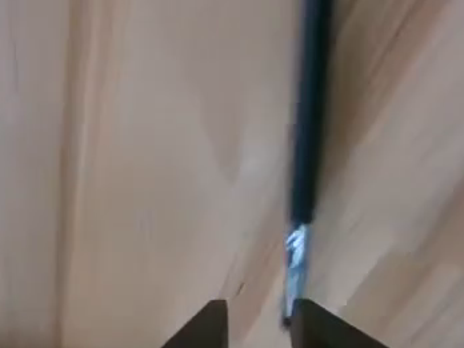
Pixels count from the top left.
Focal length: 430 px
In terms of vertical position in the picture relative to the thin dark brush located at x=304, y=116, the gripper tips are further down.
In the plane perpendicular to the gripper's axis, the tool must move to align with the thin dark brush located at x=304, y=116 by 1.0 centimetres to the right and 4.8 centimetres up.
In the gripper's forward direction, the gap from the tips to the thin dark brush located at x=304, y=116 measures 1.4 centimetres.
